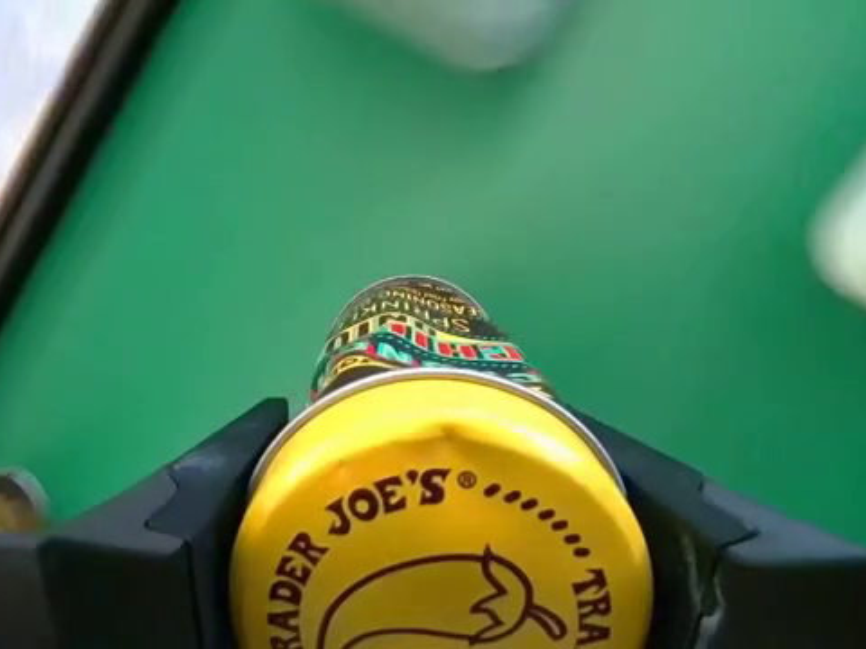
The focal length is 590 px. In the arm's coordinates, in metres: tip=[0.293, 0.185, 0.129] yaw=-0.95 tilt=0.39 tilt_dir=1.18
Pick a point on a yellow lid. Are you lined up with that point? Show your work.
Yellow lid: pixel (442, 523)
Going straight down, the gripper lands at: (412, 432)
Offset right in the image ≈ 0.009 m
Offset up in the image ≈ -0.001 m
Image right, in the arm's axes = (cos(yaw), sin(yaw)) = (cos(-0.95), sin(-0.95)) = (0.582, -0.813)
Image up, in the arm's axes = (-sin(yaw), cos(yaw)) = (0.813, 0.582)
Move = offset right × image right + offset up × image up = 0.009 × (0.582, -0.813) + (-0.001) × (0.813, 0.582) = (0.004, -0.008) m
Target = tip + move = (0.293, 0.185) + (0.004, -0.008) = (0.297, 0.177) m
Length of the move = √(0.004² + (-0.008)²) = 0.009 m
Lined up (within 0.02 m)? 0.009 < 0.02, so yes
